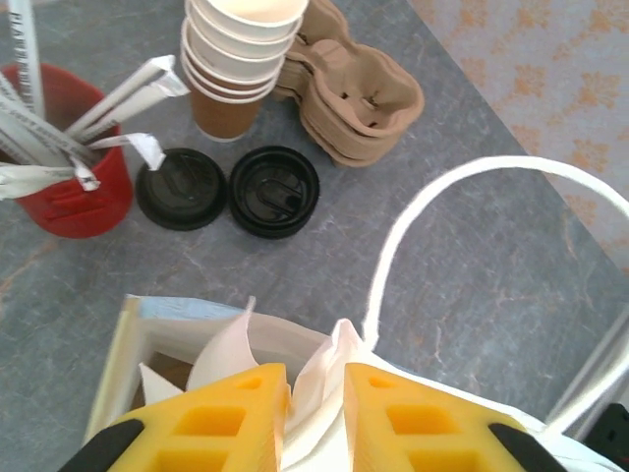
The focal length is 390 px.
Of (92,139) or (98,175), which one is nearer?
(98,175)

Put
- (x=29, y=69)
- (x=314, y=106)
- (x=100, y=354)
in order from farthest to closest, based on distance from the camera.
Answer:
(x=314, y=106) → (x=100, y=354) → (x=29, y=69)

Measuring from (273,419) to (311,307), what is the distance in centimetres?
33.5

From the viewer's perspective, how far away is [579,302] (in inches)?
20.45

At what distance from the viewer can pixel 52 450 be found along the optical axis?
0.300 meters

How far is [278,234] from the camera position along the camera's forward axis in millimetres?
382

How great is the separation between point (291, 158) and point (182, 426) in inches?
13.57

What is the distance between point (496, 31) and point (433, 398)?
0.675 meters

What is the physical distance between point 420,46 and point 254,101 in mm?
355

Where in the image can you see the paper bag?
(227,344)

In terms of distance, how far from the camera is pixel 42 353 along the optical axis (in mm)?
317

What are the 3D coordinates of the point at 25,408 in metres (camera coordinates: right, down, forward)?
(-0.225, 0.136, 0.303)

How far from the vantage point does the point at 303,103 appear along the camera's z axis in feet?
1.341

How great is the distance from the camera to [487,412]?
0.219 feet

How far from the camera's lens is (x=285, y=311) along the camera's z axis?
15.42 inches

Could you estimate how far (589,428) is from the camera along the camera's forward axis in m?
0.459

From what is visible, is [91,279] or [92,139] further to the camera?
[91,279]

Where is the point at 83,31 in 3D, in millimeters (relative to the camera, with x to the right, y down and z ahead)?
(-249, -225, 420)
